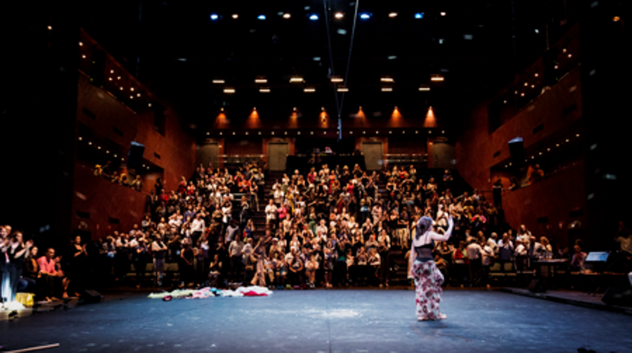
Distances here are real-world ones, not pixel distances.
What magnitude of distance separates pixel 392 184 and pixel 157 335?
14506 mm

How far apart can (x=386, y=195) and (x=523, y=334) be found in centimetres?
1419

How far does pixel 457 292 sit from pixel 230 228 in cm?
736

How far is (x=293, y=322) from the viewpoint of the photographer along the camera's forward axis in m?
5.96

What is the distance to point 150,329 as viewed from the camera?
5492 millimetres

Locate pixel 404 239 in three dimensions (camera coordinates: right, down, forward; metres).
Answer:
(2.91, 2.08, 14.66)

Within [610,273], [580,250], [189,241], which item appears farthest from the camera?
[189,241]

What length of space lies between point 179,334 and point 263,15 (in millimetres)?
12598

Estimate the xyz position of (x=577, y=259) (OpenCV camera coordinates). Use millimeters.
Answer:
(6715, 2126, 11492)

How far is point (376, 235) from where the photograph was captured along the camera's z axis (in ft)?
49.5

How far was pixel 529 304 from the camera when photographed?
333 inches

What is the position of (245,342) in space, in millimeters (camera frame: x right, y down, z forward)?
(-726, 1709, 4598)

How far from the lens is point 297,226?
14.9 m

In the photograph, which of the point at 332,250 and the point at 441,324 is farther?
the point at 332,250

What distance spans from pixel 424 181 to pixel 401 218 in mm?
5490

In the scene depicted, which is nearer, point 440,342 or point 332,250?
point 440,342

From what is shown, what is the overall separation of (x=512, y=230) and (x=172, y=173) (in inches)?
641

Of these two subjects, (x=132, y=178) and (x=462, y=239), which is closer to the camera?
(x=462, y=239)

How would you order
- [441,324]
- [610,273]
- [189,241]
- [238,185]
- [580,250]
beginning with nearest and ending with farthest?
[441,324] → [610,273] → [580,250] → [189,241] → [238,185]

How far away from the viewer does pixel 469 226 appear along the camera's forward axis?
15352 mm

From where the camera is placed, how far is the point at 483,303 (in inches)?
332

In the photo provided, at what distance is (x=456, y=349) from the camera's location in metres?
4.21

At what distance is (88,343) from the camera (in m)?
4.60
